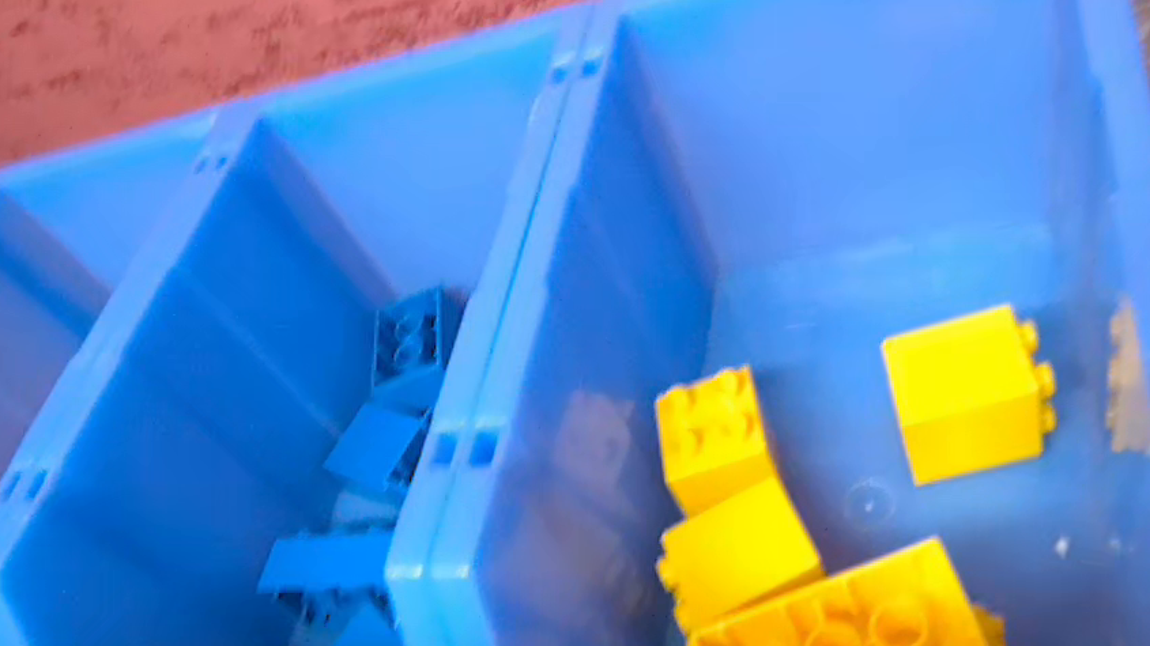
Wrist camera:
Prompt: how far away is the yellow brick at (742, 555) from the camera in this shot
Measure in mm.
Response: The yellow brick at (742, 555) lies at roughly 261 millimetres from the camera.

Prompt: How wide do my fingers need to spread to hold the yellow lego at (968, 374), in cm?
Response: To fit around the yellow lego at (968, 374), the fingers should spread 4.4 centimetres.

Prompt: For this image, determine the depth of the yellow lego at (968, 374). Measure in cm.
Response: The distance from the camera to the yellow lego at (968, 374) is 26.8 centimetres.

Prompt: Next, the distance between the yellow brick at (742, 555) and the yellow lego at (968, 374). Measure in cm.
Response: As the crow flies, the yellow brick at (742, 555) to the yellow lego at (968, 374) is 8.3 centimetres.

